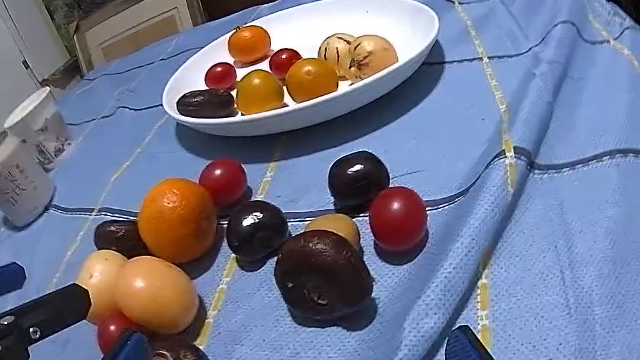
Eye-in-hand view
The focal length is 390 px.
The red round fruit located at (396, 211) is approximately 0.03 metres in width.
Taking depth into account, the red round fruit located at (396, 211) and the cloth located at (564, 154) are 0.12 metres apart.
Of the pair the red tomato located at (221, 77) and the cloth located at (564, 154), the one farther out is the red tomato.
